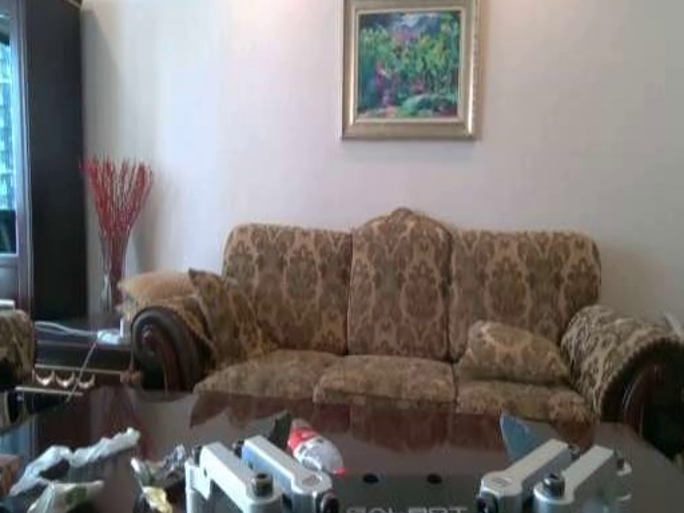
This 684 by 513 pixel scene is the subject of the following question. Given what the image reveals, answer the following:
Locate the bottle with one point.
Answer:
(318, 450)

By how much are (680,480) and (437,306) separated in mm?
1400

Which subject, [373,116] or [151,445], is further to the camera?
[373,116]

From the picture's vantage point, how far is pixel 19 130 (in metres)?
2.667

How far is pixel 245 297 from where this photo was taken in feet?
7.374

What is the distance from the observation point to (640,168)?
7.468 feet

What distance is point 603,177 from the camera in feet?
7.618

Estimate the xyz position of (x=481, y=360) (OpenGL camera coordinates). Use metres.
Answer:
(0.587, -0.325, -1.778)

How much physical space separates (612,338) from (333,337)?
131.0 centimetres

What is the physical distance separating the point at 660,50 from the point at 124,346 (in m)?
2.959

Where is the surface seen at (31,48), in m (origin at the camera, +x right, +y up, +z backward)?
(-1.807, 0.906, -2.688)

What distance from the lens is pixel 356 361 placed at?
206.3 centimetres

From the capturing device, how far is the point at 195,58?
2883 millimetres

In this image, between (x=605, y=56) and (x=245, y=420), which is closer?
(x=245, y=420)

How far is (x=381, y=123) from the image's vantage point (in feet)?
8.571

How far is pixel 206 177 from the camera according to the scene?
287.0 centimetres

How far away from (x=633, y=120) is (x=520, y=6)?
30.95 inches

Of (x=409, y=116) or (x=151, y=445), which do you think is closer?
(x=151, y=445)
